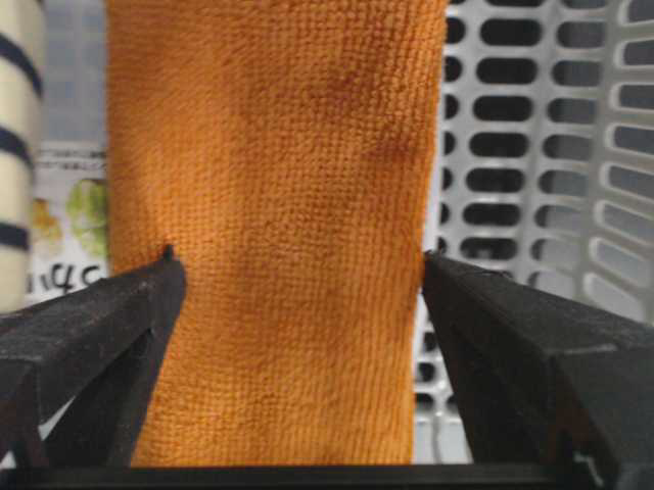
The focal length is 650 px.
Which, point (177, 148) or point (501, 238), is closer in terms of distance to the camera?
point (177, 148)

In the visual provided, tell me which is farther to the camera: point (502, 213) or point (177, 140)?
point (502, 213)

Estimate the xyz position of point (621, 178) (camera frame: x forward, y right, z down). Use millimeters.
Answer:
(216, 102, -21)

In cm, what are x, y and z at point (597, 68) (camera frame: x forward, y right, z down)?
(21.2, 9.2, -5.6)

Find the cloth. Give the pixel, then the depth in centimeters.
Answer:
[276,225], 16.5 centimeters

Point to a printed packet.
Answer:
(66,230)

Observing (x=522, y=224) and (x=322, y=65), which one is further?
(x=522, y=224)

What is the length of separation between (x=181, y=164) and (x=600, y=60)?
0.15m

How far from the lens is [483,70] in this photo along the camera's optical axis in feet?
0.69

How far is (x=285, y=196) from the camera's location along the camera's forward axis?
164 millimetres

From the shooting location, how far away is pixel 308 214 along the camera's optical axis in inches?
6.48

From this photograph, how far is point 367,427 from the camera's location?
0.15m

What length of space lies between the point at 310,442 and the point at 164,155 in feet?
0.25

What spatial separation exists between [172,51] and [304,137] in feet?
0.13

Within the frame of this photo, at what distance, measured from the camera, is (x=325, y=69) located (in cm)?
16.0

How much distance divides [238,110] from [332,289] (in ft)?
0.17

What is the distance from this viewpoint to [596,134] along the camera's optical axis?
0.706 ft

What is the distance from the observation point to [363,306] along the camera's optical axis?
0.17 m

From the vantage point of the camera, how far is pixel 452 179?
0.22 m
